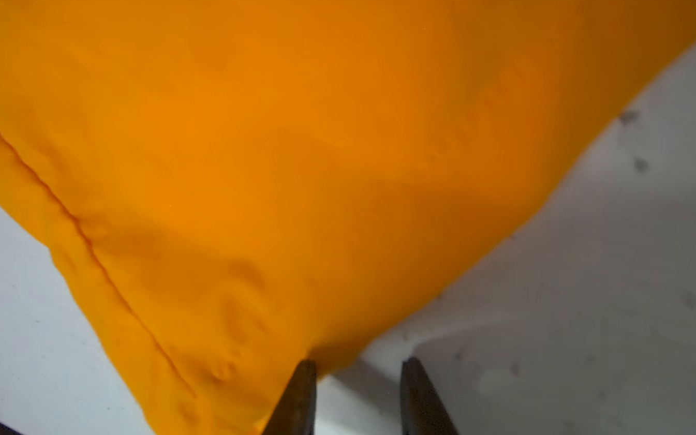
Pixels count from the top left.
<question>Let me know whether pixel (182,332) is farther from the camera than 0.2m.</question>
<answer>no</answer>
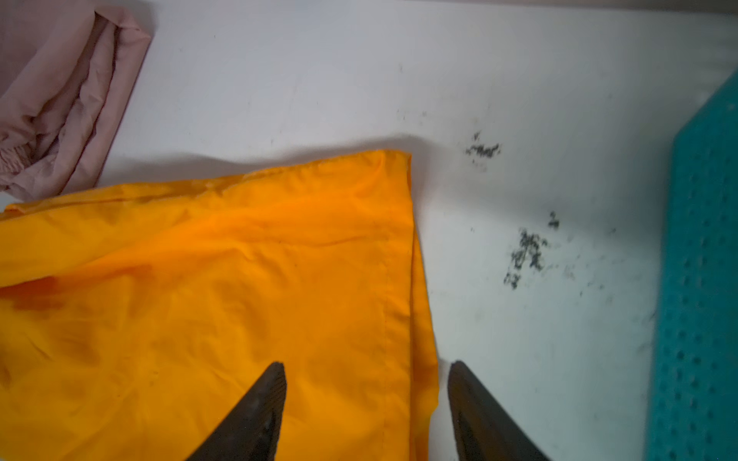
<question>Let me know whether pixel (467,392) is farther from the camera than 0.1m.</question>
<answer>no</answer>
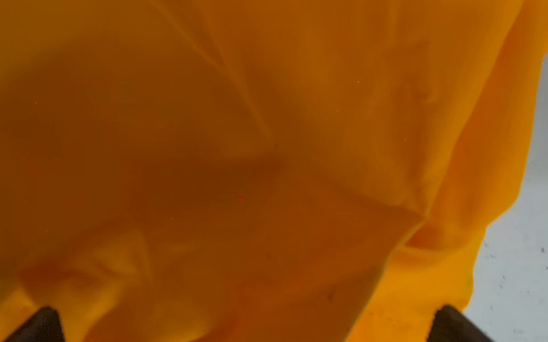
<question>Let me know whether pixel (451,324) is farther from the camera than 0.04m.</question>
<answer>yes</answer>
